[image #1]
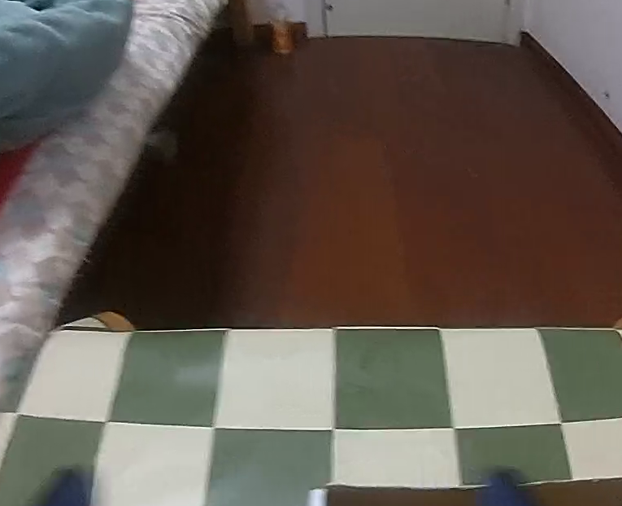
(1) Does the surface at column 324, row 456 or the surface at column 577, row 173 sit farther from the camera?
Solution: surface at column 577, row 173
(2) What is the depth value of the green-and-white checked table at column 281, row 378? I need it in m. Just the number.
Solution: 0.323
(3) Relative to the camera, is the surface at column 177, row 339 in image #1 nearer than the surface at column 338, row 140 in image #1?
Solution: yes
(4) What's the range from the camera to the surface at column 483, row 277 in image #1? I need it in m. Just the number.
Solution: 1.008
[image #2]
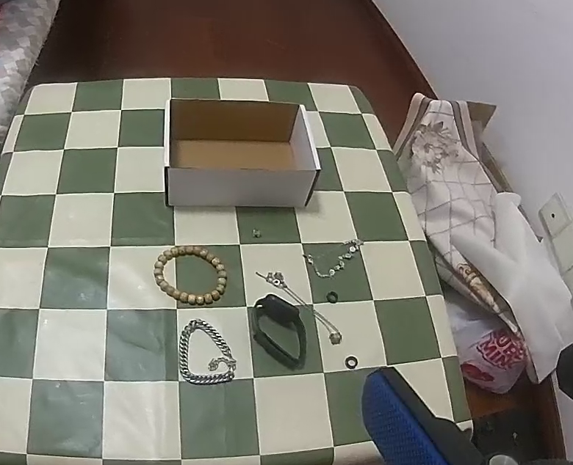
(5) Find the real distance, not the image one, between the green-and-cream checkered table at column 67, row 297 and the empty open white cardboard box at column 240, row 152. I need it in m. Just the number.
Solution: 0.304
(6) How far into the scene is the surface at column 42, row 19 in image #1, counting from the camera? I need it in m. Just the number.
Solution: 0.402
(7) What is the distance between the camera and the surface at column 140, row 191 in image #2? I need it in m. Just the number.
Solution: 0.545
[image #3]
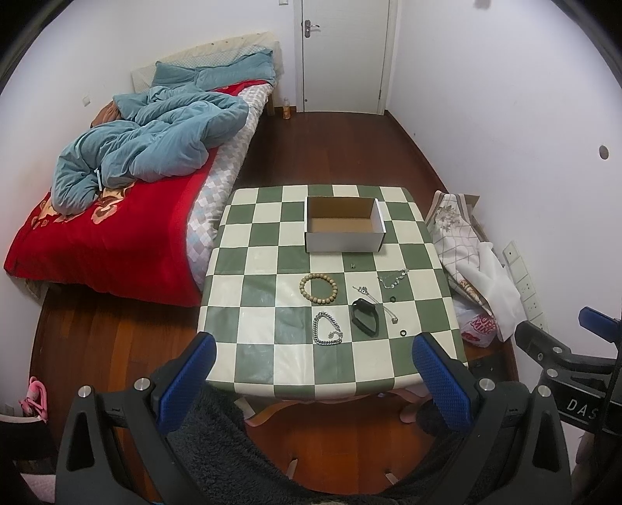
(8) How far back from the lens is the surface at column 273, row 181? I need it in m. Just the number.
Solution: 1.452
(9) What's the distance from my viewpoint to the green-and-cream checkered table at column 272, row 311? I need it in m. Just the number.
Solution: 0.482
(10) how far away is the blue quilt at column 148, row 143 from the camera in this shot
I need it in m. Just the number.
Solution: 0.639
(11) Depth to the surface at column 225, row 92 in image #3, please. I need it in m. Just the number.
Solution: 1.309
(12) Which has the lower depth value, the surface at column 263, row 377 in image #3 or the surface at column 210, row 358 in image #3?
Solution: surface at column 210, row 358 in image #3
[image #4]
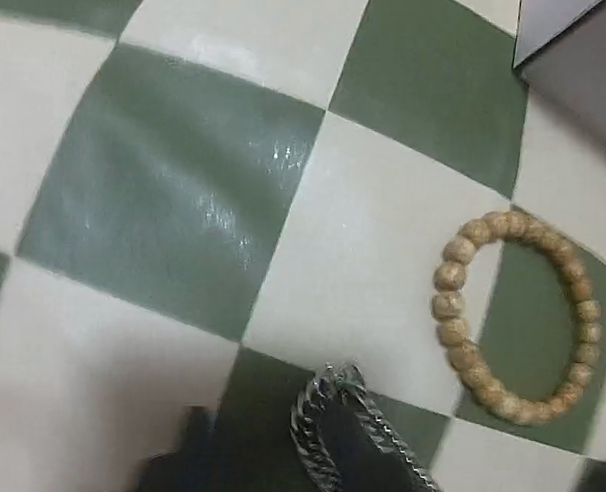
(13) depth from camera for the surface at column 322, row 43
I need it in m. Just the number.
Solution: 0.151
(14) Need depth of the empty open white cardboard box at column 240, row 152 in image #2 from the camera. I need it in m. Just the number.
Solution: 0.614
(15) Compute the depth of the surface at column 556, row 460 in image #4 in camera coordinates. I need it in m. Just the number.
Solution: 0.149
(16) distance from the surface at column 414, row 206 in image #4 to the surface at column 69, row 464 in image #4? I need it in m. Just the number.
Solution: 0.138
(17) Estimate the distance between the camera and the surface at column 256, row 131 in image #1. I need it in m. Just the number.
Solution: 1.469
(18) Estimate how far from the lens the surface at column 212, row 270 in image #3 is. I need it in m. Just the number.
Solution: 0.538
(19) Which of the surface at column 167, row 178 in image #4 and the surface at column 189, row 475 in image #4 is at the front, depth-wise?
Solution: surface at column 189, row 475 in image #4
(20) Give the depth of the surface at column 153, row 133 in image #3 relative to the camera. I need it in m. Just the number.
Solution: 0.692
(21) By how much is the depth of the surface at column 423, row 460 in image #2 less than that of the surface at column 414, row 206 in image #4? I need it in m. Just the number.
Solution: 0.063
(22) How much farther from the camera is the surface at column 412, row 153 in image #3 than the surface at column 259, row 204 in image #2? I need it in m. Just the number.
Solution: 1.149
